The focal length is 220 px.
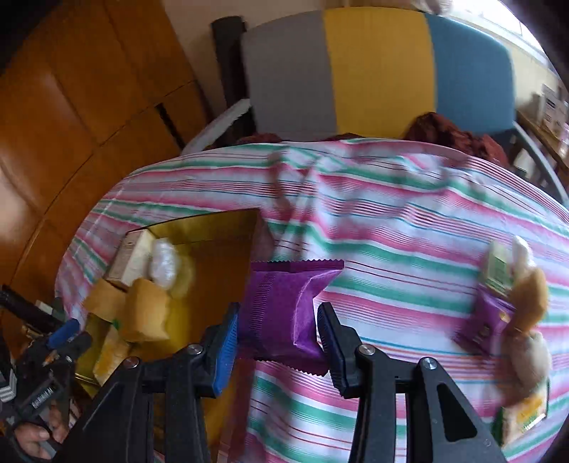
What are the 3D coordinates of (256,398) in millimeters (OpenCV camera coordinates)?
(-22, 145, 177)

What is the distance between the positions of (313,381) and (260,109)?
985mm

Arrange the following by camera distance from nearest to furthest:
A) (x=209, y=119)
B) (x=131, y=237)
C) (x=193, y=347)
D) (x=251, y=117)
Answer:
(x=193, y=347) → (x=131, y=237) → (x=251, y=117) → (x=209, y=119)

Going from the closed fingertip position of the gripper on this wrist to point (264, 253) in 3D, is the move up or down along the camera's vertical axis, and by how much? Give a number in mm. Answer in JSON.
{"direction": "up", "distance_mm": 32}

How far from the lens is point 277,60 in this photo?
2.034 ft

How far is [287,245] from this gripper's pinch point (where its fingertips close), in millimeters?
140

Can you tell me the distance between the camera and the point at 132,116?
0.739m

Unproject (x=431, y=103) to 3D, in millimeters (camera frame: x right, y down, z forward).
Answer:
(531, -507, 494)

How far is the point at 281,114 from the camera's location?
80.2cm

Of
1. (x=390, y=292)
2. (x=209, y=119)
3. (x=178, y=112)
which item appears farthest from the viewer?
(x=209, y=119)

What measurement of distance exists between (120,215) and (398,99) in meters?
0.962

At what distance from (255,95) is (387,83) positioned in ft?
1.802

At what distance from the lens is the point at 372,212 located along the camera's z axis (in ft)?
0.870

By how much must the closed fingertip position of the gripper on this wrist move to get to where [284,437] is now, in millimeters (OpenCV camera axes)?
(3, 127, 9)

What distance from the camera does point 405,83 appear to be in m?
0.493

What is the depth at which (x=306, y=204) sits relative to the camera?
0.282 metres

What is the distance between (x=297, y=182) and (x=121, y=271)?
0.297m

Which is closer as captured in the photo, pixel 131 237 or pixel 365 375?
pixel 365 375

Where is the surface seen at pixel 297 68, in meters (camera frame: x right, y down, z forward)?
(0.067, -0.684, 0.623)

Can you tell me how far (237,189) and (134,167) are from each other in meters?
0.850

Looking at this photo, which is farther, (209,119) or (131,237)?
(209,119)

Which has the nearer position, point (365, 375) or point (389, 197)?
point (365, 375)

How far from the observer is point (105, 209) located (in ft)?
1.843

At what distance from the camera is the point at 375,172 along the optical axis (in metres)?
0.293

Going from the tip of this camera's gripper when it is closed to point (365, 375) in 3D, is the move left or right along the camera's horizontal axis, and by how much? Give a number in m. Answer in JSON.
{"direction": "right", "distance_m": 0.030}

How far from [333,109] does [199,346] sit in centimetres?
87.3

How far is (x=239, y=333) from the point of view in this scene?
0.100 m
